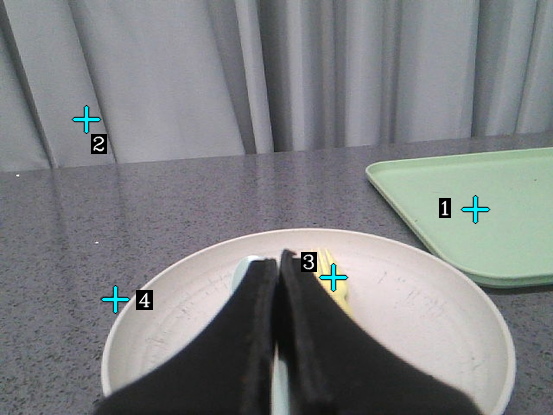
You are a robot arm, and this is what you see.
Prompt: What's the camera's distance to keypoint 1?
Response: 0.393 metres

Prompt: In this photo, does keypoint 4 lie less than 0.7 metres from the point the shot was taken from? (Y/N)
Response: Y

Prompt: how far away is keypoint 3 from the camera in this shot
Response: 0.289 metres

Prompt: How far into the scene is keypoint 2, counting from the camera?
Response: 0.612 metres

